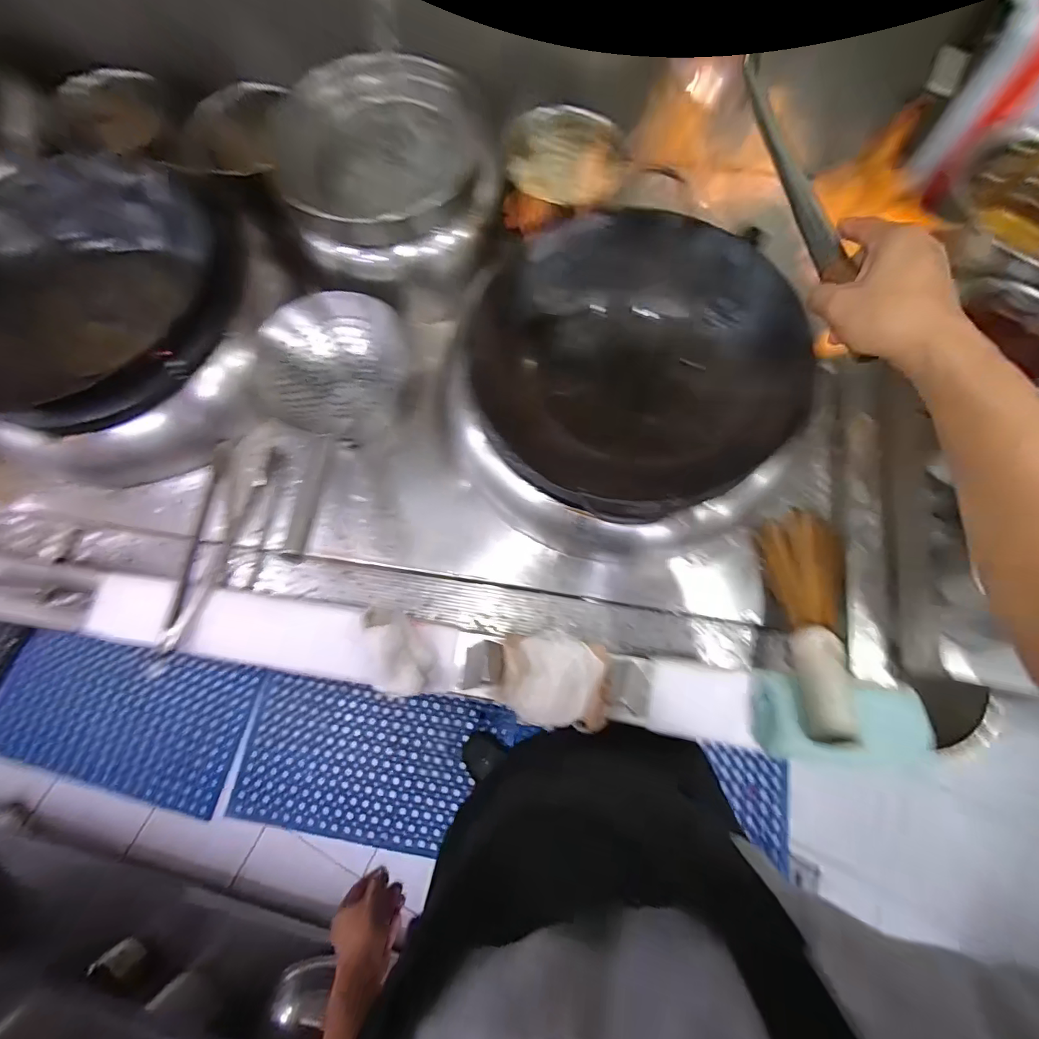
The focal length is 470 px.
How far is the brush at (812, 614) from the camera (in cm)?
61.5
